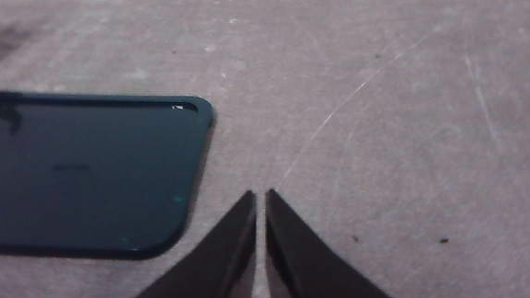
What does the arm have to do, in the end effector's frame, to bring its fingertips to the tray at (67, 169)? 13.8 cm to the left, 8.2 cm down, 15.8 cm forward
